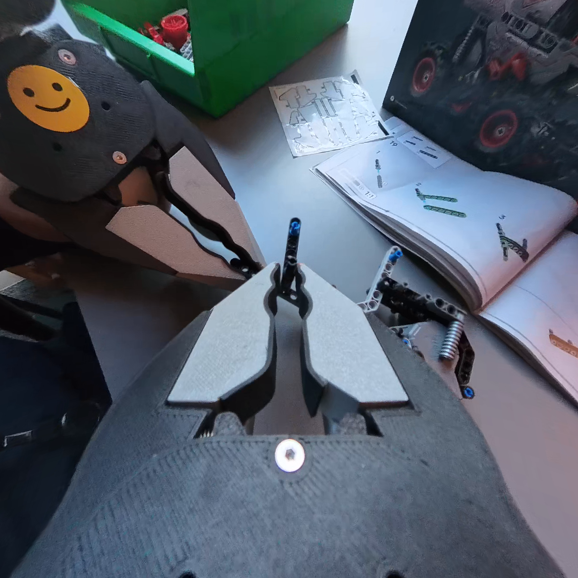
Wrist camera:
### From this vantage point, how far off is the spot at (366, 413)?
0.06 meters

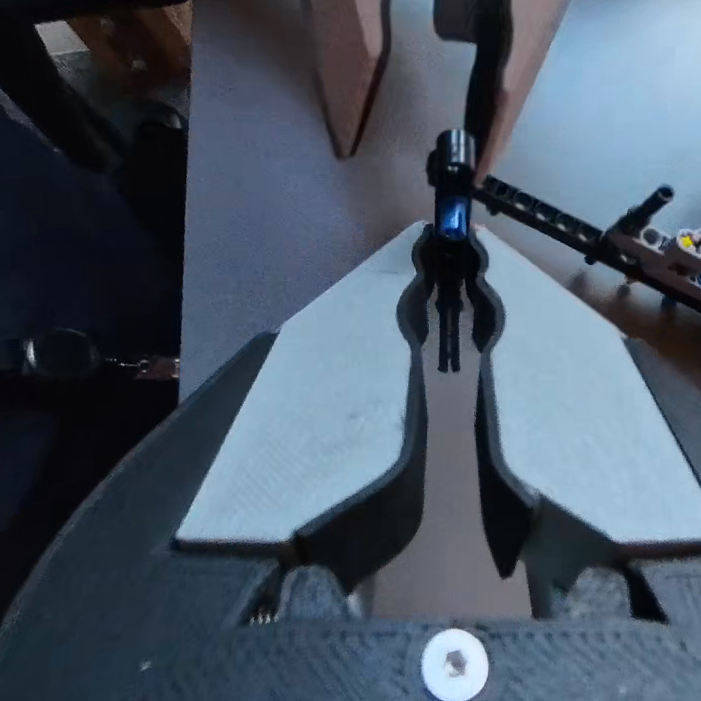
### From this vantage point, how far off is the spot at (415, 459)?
0.08 meters

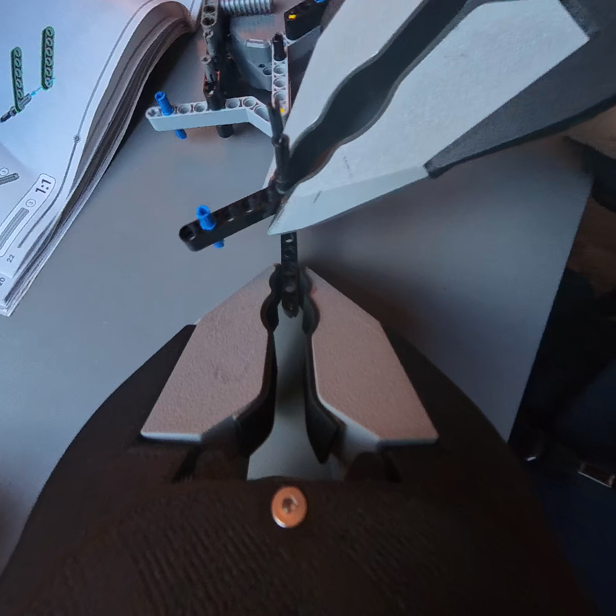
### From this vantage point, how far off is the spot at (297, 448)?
0.14 meters

